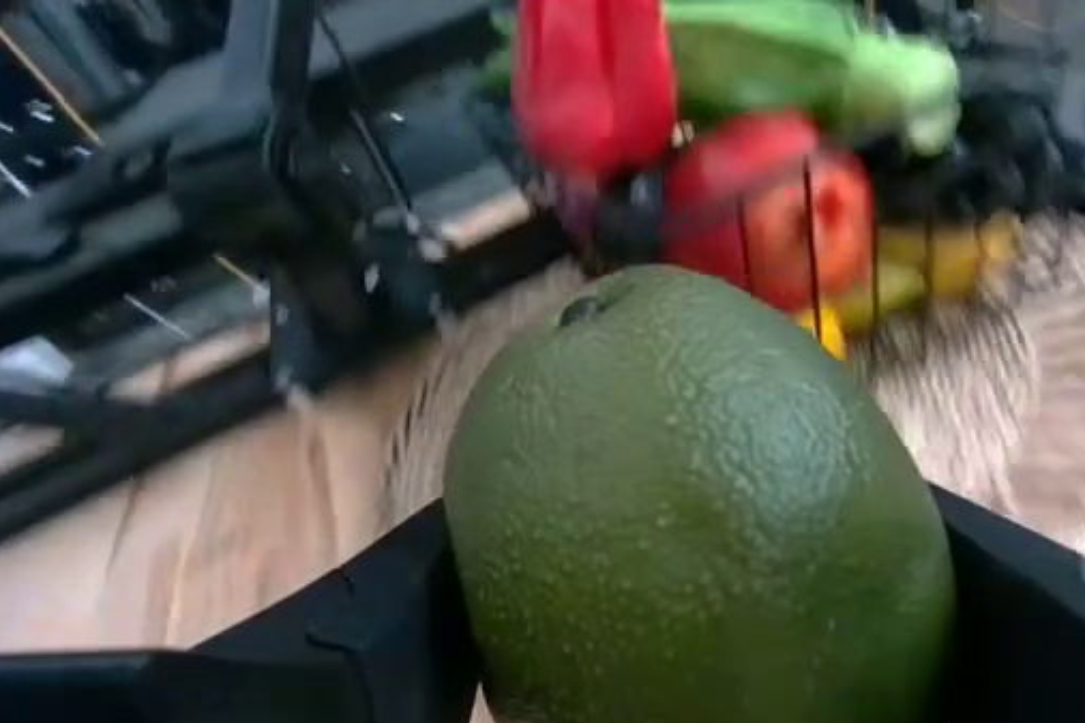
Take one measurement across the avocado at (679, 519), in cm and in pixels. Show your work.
Physical size: about 5.7 cm
Edges: (447, 519), (942, 519)
Size in the image = 942 - 447 = 495 px
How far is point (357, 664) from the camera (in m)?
0.059
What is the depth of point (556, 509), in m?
0.071
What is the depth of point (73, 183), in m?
0.846
